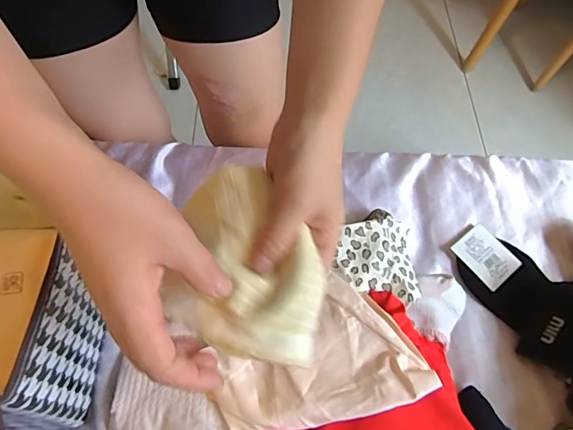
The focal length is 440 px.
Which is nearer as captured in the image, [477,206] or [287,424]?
[287,424]

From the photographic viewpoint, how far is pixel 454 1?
4.618ft

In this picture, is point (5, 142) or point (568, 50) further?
point (568, 50)

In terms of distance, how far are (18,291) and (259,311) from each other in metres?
0.260

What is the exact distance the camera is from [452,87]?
1.289 metres

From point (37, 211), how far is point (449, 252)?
1.446 ft

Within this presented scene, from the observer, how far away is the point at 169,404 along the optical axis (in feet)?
1.314

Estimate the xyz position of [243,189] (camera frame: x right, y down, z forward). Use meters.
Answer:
(-0.031, -0.020, 0.318)

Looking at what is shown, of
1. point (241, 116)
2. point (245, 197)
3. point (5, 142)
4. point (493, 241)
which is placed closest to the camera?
point (5, 142)

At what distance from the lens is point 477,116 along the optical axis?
1301 mm

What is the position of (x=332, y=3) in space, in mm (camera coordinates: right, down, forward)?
(32, -146, 293)

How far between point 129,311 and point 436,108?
1.208m

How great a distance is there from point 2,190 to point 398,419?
408 mm

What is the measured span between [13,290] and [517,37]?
1493 mm

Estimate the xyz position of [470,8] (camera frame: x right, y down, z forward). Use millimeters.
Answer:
(594, -669, 1383)

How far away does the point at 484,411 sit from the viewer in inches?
16.49

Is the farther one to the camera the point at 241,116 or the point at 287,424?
the point at 241,116

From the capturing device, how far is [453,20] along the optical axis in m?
1.409

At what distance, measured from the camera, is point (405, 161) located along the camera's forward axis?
0.563 meters

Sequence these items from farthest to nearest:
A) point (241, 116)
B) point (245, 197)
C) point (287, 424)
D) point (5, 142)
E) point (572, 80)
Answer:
point (572, 80), point (241, 116), point (287, 424), point (245, 197), point (5, 142)

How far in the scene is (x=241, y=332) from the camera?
11.10 inches

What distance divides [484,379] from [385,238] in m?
0.165

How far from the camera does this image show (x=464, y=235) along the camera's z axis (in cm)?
50.6
